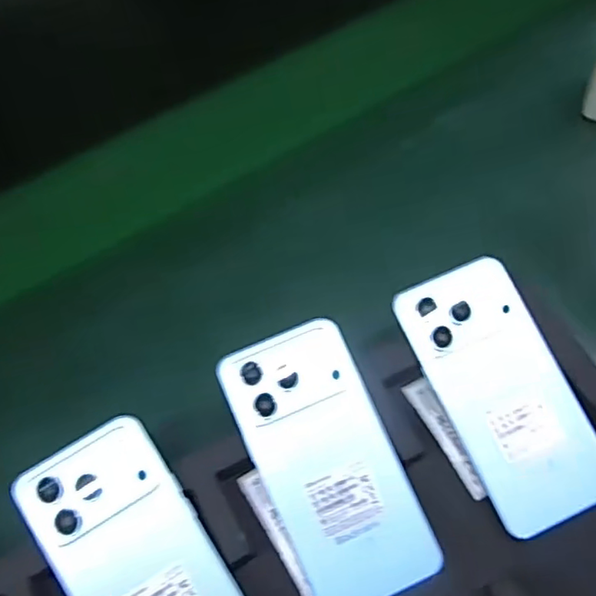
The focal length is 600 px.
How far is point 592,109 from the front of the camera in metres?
0.482

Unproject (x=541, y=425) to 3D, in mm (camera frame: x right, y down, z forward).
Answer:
(148, 79, 346)

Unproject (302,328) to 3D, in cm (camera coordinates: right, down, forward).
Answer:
(0.4, 2.1, 36.5)

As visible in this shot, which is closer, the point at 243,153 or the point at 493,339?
the point at 493,339

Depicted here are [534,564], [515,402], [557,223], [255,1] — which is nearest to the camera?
[534,564]

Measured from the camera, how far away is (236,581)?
1.053 ft

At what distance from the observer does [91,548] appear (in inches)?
12.66

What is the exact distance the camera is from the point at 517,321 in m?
0.368

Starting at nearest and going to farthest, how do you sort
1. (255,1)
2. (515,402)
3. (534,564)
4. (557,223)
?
(534,564)
(515,402)
(557,223)
(255,1)

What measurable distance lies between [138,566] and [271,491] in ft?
0.269

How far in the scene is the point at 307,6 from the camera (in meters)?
1.165

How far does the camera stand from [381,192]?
0.478 m

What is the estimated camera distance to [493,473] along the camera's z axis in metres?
0.337

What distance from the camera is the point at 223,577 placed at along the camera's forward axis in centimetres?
32.0

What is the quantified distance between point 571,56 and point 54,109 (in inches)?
35.14

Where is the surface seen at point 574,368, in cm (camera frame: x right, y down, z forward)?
(17.2, 4.6, 35.8)

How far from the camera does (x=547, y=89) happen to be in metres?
0.491

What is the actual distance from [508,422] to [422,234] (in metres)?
0.177

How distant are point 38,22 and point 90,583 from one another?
1004mm

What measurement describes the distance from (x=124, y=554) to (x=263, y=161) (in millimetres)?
303

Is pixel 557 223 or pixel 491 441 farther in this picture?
pixel 557 223

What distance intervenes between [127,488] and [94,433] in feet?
0.123

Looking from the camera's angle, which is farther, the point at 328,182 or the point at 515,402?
the point at 328,182
